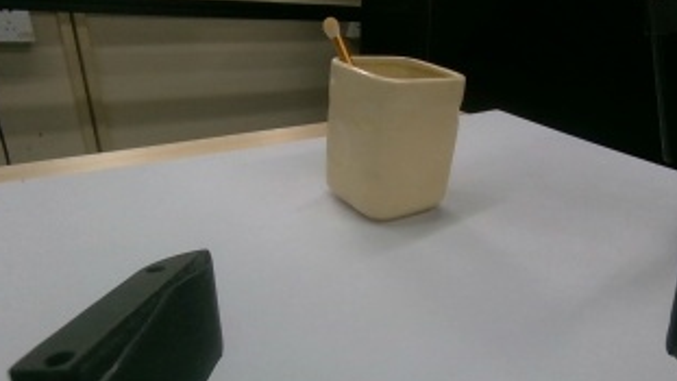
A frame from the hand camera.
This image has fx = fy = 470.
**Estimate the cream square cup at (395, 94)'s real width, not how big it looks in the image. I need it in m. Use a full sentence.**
The real width of the cream square cup at (395, 94) is roughly 0.10 meters.

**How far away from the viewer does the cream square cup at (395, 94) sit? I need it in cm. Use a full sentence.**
The estimated depth of the cream square cup at (395, 94) from the camera is 32 centimeters.

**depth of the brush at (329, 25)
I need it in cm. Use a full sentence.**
The range from the camera to the brush at (329, 25) is 35 centimeters.

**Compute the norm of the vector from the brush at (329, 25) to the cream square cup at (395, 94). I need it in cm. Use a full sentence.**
distance from the brush at (329, 25) to the cream square cup at (395, 94) is roughly 8 centimeters

